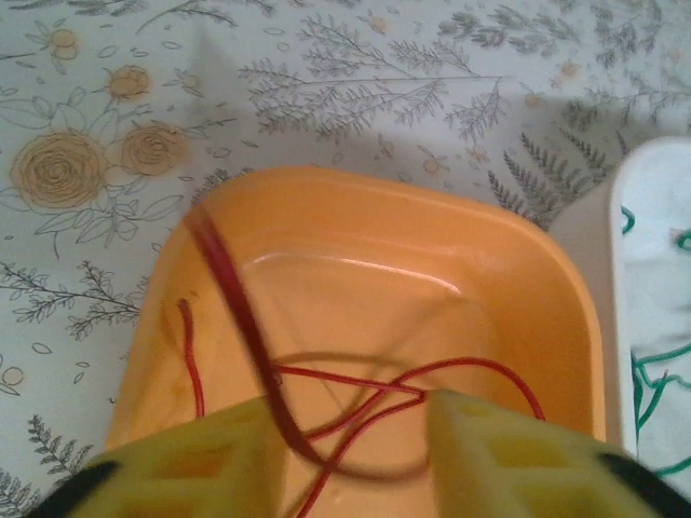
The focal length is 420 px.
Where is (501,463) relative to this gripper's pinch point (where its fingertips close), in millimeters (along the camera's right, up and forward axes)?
(25, -1, -21)

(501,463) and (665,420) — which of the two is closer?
(501,463)

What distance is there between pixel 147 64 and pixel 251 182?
125 millimetres

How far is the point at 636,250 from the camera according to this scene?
24.8 centimetres

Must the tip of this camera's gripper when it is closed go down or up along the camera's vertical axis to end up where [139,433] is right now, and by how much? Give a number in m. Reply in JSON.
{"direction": "down", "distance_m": 0.018}

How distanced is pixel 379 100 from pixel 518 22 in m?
0.124

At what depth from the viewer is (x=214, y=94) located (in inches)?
8.69

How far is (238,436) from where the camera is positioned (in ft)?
0.236

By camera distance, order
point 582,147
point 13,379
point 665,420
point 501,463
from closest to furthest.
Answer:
point 501,463
point 13,379
point 665,420
point 582,147

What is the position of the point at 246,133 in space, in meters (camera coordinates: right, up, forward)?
(-0.054, 0.066, 0.219)

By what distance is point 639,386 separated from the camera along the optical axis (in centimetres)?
22.0

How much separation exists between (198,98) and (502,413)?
210 mm

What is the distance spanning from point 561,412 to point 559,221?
105 millimetres

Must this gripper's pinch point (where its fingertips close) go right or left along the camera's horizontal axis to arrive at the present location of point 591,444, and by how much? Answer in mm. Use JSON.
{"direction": "right", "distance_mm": 37}

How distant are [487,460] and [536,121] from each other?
25.0 centimetres

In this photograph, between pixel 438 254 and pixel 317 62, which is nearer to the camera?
pixel 438 254

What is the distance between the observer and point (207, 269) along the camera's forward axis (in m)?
0.162

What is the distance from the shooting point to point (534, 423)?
0.239ft

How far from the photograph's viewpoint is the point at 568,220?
0.214 meters

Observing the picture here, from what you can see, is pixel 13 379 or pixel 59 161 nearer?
pixel 13 379

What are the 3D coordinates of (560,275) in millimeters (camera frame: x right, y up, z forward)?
(84, -6, 165)

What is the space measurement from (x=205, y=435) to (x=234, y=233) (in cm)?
10.3

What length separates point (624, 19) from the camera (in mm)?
301

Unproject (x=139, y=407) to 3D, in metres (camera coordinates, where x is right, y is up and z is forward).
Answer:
(-0.062, -0.044, 0.124)

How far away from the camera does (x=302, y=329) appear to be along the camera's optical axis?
0.650 ft

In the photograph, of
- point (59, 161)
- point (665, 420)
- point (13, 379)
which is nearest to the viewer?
point (13, 379)

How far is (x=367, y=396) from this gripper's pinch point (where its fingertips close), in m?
0.109
